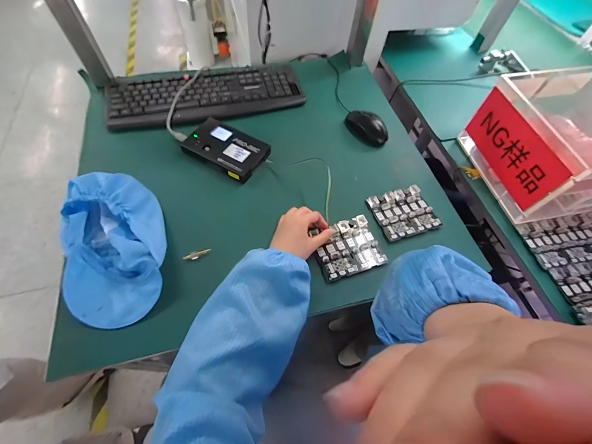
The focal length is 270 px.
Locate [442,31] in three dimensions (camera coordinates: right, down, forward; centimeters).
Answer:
(48.9, -63.6, 91.5)

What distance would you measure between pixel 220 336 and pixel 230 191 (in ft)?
0.906

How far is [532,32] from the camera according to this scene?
104.8cm

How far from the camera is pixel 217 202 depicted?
519 mm

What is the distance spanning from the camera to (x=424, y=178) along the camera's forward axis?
0.561 m

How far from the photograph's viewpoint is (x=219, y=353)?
33.9cm

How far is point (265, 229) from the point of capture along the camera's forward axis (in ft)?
1.681

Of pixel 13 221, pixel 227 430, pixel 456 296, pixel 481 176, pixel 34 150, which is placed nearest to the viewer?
pixel 456 296

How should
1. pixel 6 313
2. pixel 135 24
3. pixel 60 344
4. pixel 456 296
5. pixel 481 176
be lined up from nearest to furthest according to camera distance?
pixel 456 296, pixel 60 344, pixel 481 176, pixel 6 313, pixel 135 24

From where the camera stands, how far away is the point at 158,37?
206.7cm

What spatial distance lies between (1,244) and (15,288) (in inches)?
9.31

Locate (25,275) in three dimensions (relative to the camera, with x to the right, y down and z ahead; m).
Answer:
(-1.124, 0.223, 1.136)

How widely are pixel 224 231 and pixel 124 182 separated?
19.5 centimetres

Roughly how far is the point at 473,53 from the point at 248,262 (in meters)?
0.981

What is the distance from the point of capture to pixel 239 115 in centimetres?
60.8

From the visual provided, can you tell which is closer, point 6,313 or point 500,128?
point 500,128

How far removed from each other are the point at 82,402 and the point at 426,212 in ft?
3.859

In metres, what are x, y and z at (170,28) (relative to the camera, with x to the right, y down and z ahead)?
(-0.947, -1.459, 2.068)

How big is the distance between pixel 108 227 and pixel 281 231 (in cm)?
27.8

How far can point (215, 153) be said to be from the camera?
1.792 ft

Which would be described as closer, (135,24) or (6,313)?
(6,313)

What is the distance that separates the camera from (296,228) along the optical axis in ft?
1.426

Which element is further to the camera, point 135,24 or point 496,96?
point 135,24
